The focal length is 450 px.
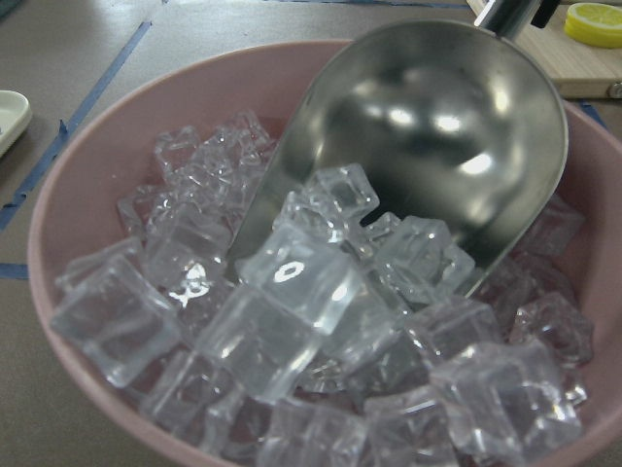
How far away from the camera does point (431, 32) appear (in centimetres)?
18.6

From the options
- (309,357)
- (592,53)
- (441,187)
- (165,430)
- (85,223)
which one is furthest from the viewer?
(592,53)

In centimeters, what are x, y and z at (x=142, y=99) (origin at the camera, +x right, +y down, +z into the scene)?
(-7.3, -5.9, 19.5)

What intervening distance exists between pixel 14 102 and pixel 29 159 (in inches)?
2.37

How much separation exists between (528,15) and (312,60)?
9.9 centimetres

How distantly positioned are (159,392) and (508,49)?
177 mm

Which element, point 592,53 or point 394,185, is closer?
point 394,185

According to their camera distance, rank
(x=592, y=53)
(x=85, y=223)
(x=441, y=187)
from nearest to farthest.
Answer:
(x=85, y=223), (x=441, y=187), (x=592, y=53)

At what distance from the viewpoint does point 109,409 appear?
0.357 ft

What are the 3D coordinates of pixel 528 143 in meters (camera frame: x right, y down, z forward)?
(0.088, -0.038, 0.184)

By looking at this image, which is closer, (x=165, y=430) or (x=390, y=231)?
(x=165, y=430)

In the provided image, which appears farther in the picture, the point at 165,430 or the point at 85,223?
the point at 85,223

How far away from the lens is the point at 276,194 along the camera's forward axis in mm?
186

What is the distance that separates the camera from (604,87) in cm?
36.5

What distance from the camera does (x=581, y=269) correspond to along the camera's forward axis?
0.568ft

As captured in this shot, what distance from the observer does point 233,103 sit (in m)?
0.226

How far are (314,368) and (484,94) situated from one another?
132mm

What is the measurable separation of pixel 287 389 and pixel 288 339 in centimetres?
1.5

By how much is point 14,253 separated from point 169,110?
0.131 metres

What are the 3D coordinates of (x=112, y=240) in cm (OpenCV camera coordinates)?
(-7.9, 0.2, 17.9)

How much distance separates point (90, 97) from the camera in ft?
1.200

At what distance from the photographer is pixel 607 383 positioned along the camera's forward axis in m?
0.124

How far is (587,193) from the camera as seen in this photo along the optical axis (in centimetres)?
17.6
